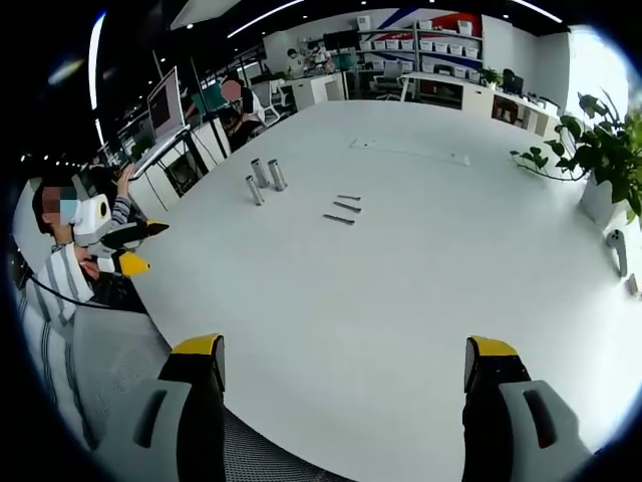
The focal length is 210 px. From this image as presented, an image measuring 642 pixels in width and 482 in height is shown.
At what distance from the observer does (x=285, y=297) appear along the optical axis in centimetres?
25.6

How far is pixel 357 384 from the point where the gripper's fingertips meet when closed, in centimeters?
9.4

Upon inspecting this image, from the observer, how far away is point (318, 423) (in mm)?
154

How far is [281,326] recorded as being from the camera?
0.231 m

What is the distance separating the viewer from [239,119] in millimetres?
1930

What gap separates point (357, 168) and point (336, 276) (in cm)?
26.3

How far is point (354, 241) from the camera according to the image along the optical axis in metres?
0.298

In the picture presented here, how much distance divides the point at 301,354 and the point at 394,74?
207.56 inches

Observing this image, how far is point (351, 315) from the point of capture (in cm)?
22.8

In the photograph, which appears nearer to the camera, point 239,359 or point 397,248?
point 239,359

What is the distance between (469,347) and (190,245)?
459mm

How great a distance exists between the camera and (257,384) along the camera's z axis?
18.7 cm

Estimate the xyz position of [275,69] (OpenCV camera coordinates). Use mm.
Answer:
(-1567, -4602, 3971)

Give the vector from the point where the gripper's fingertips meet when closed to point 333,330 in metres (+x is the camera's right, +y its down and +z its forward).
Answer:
(-0.006, 0.032, 0.094)

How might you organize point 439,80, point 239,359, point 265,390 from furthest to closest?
point 439,80 > point 239,359 > point 265,390

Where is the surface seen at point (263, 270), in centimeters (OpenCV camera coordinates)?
(-10.2, 3.6, 28.9)

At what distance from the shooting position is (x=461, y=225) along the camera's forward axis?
284mm

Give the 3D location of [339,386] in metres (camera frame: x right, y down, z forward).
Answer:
(0.004, 0.140, 0.179)

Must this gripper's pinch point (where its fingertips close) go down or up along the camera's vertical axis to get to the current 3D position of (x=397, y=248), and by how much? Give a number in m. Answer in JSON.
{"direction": "up", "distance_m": 0.058}

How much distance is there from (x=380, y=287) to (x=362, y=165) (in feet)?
0.955

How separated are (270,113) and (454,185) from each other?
8.549 ft

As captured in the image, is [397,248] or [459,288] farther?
[397,248]

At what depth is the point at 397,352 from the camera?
19.2cm

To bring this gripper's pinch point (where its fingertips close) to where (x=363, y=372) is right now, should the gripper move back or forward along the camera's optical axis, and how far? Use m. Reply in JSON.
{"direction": "forward", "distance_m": 0.059}

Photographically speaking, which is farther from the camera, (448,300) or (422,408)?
(448,300)

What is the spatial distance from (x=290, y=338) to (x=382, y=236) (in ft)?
0.602

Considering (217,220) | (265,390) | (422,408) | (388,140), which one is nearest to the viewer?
(422,408)
